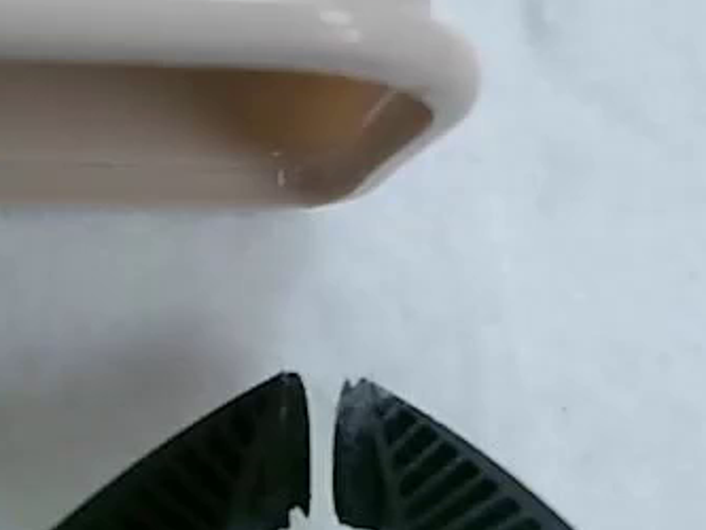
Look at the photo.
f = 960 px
Input: I need to know if the spot at pixel (15, 155) is closer than 27 cm to the camera. Yes or no?
Output: yes
Input: I need to know if the spot at pixel (15, 283) is closer than 20 cm to the camera. Yes or no?
Output: yes
Input: I need to know if the spot at pixel (172, 132) is closer than 6.6 cm to the camera. Yes or no?
Output: no
